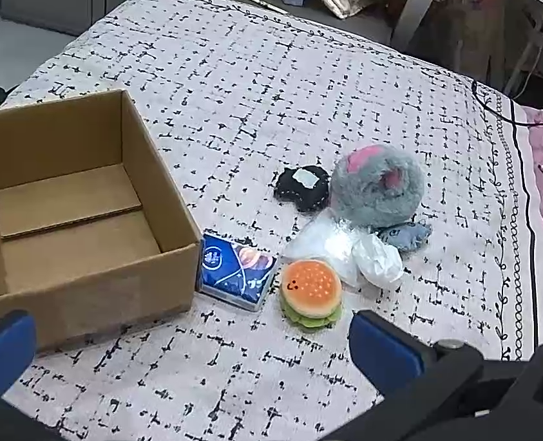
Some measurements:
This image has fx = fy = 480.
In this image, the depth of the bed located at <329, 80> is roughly 68 cm.
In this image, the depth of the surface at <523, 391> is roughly 7 cm.
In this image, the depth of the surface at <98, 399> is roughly 32 cm.
